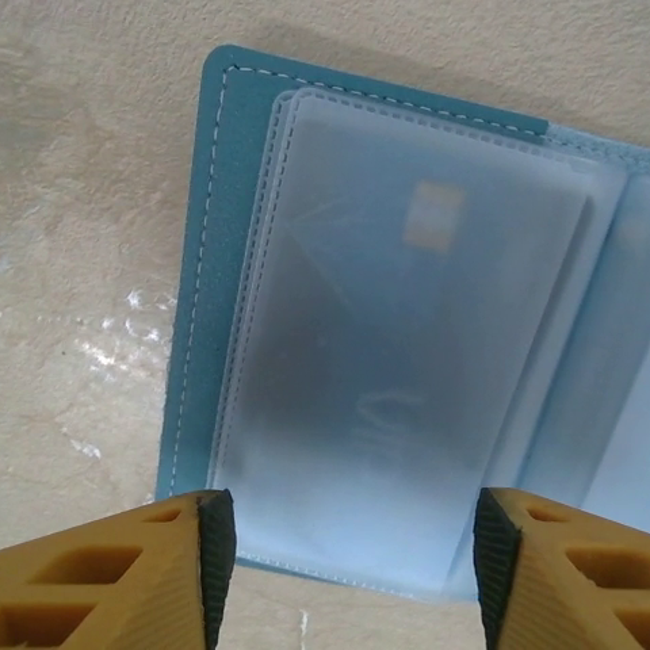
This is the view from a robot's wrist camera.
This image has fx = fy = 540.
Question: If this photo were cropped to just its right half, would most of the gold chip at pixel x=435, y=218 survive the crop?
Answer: yes

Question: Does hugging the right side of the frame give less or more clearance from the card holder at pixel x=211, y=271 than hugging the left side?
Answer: more

